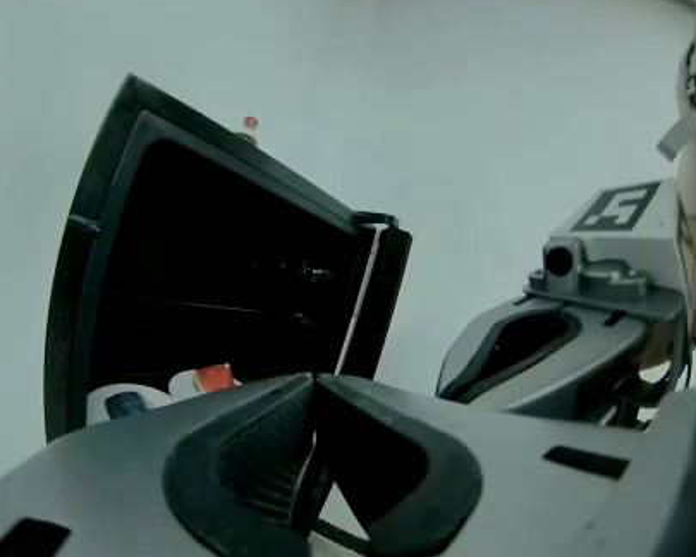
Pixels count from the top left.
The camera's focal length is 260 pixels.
- For the log: distance between pixel (303,30) and pixel (525,121)?
A. 32.6 inches
B. 58.3 inches
- A
- For the log: distance between pixel (191,377) and pixel (416,416)?
A. 19.1 inches
B. 12.9 inches
- A
- For the log: distance between pixel (402,19) and pixel (445,370)?
A. 26.3 inches
B. 12.7 inches
C. 6.2 inches
D. 54.3 inches
- D
